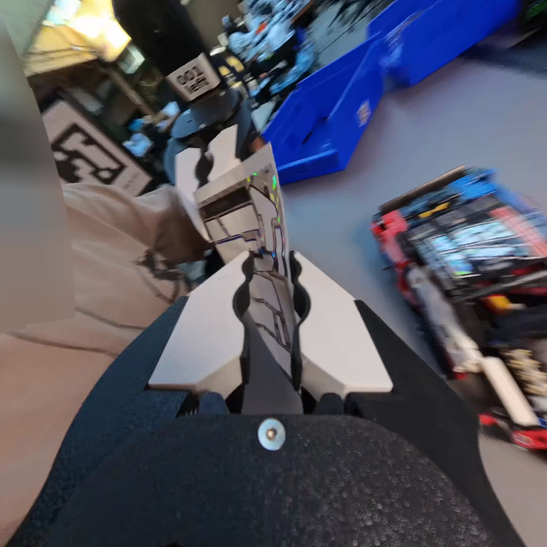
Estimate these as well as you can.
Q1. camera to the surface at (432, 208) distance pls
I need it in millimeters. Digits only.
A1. 237

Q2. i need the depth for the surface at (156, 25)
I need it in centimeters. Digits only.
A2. 16.7

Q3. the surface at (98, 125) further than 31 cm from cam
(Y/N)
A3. Y.

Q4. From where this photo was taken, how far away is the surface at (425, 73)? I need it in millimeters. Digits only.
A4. 458

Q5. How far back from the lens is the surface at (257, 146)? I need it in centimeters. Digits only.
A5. 21.5

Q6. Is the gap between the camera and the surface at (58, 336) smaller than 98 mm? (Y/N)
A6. N.

